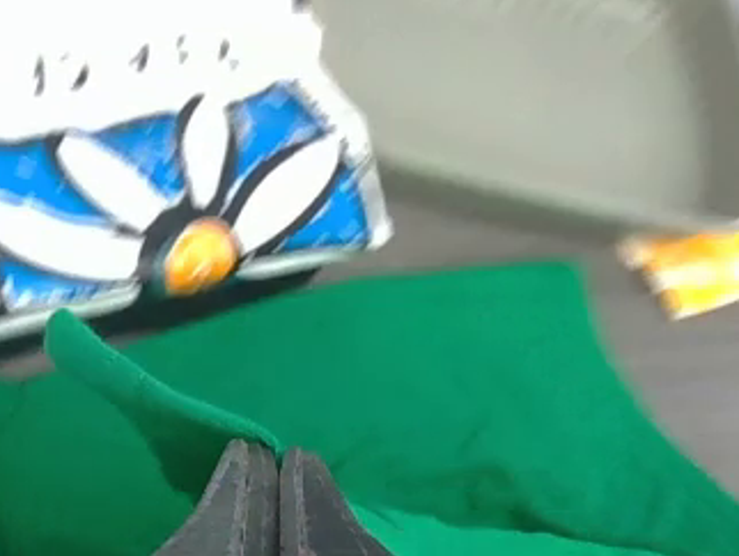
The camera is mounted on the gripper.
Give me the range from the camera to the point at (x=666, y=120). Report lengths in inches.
29.1 in
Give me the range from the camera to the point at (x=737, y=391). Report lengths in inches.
26.6 in
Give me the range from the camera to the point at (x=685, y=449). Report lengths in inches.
24.9 in
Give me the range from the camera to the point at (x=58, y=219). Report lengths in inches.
16.4 in
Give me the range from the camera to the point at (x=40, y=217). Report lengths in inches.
16.3 in
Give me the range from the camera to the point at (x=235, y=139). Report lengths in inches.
19.0 in
